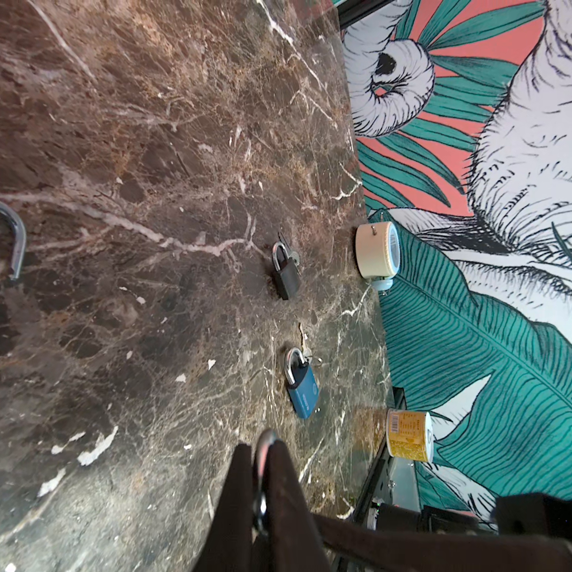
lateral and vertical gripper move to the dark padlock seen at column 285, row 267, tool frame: right: 2.9cm; down: 4.3cm
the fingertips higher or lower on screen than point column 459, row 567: higher
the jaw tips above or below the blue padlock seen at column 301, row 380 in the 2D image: below
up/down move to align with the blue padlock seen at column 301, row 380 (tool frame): down: 13.3cm
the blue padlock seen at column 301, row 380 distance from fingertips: 22.1cm
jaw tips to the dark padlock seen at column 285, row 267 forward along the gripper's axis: 21.7cm
